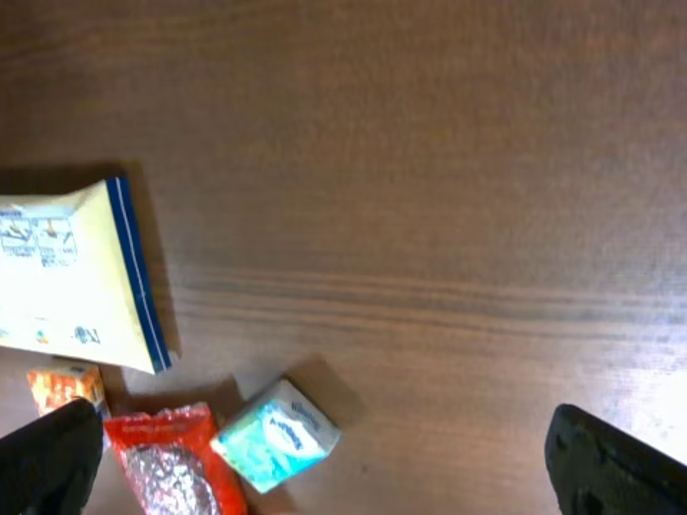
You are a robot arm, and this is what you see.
Question: What's the z-distance of pixel (122, 57) from the camera (cm)?
Answer: 26.5 cm

Question: Depth to pixel (29, 454), please. [cm]
Answer: 7.0 cm

Question: Between pixel (215, 110) and pixel (150, 392), how much farther out is the latter (cm)?
Answer: 9.2 cm

Question: Under 20 cm from the camera, pixel (57, 190)? (Y/N)
Answer: N

Question: Range to pixel (13, 273) (cm)?
Answer: 30.3 cm

Question: Compute the depth of pixel (461, 176) in camera coordinates. [cm]
Answer: 23.3 cm

